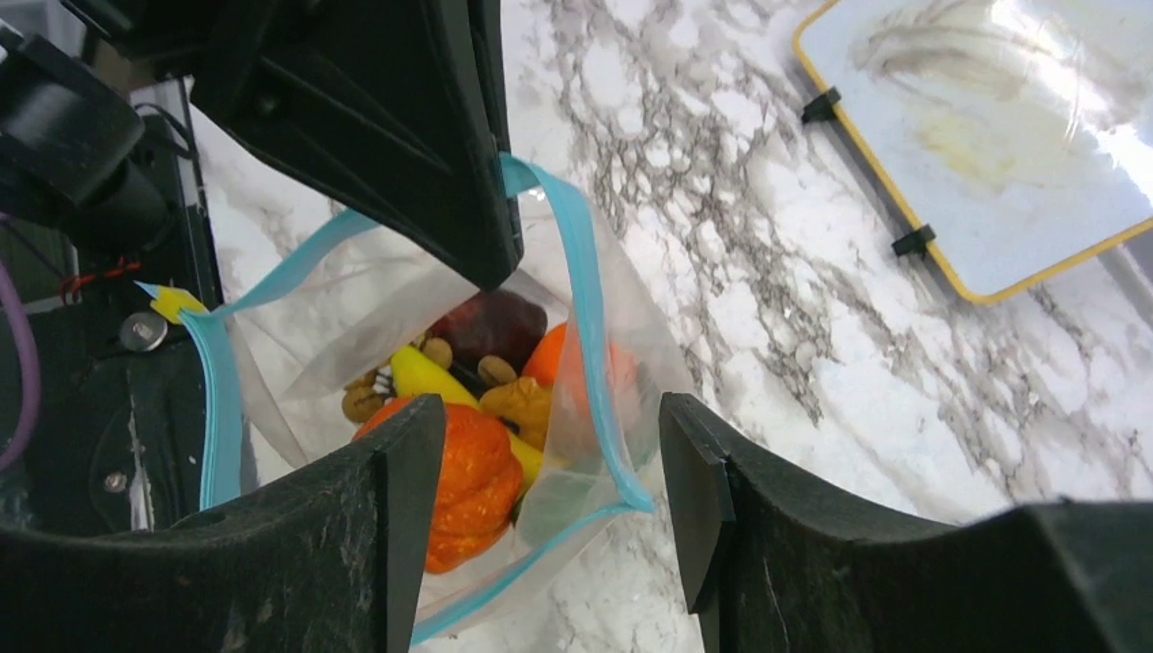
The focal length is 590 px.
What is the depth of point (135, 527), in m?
0.350
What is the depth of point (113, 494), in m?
0.355
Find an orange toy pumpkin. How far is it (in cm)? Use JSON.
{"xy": [477, 486], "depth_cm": 24.0}
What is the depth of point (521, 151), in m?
0.487
